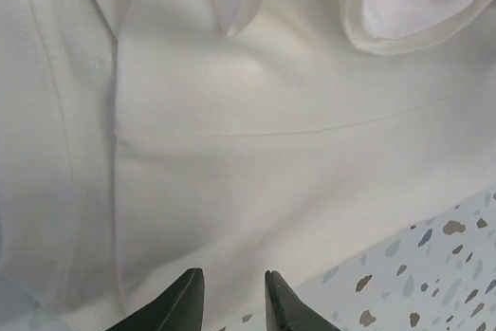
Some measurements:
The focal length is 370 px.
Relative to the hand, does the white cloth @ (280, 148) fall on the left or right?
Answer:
The side of the gripper that the white cloth @ (280, 148) is on is the right.
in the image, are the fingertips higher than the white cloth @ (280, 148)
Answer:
No.
